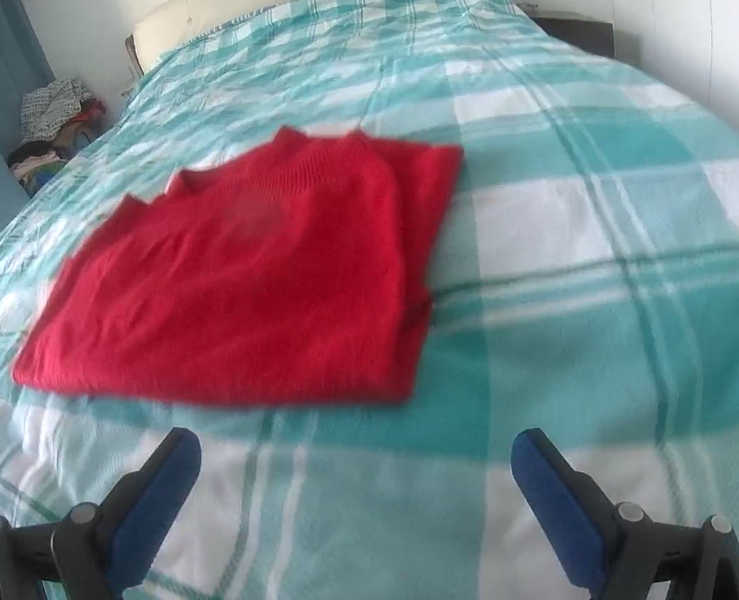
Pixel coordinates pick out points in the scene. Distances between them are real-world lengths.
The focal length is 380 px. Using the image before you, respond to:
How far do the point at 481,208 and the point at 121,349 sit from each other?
23.2cm

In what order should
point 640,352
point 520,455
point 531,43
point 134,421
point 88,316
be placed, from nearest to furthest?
point 520,455 → point 640,352 → point 134,421 → point 88,316 → point 531,43

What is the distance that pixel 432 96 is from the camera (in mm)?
349

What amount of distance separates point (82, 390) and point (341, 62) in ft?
2.42

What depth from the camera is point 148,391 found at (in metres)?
0.17

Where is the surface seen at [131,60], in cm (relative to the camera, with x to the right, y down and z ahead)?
(-129.0, -136.5, 147.0)

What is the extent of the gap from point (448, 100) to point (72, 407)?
412mm

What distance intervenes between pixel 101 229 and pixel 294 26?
121.2cm

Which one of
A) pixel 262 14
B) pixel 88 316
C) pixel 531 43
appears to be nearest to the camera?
pixel 88 316

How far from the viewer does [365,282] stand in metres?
0.18

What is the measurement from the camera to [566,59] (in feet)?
1.18

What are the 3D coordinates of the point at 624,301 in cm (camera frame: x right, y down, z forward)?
(12.1, -0.1, 15.0)

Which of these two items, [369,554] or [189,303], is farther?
[189,303]

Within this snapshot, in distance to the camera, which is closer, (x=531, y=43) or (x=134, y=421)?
(x=134, y=421)

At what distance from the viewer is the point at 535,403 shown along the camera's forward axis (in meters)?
0.13

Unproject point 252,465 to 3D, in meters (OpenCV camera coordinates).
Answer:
(-0.048, 0.068, 0.141)

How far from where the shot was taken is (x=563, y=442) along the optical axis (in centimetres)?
11.6

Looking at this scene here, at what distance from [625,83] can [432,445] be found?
1.289 ft

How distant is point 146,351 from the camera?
18.6cm

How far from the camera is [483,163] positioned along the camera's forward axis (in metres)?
0.24

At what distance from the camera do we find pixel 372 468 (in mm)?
129

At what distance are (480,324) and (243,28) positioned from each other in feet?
5.16
